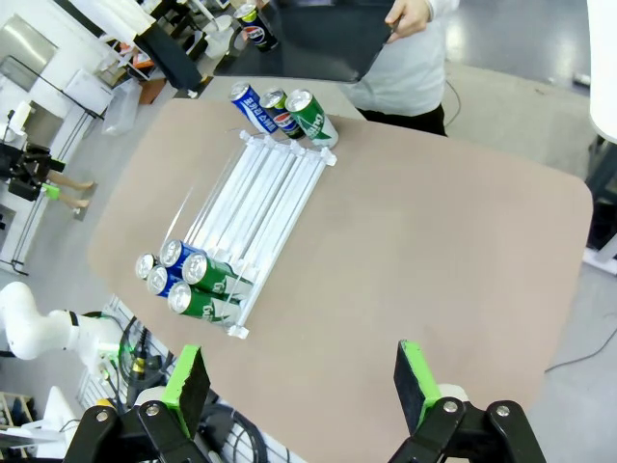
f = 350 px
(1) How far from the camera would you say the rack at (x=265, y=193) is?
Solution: ~69.9 centimetres
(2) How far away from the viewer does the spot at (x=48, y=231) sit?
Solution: ~321.7 centimetres
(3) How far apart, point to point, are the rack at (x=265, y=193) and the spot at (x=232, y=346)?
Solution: ~30.6 centimetres
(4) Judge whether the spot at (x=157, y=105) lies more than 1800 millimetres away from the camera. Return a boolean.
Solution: true
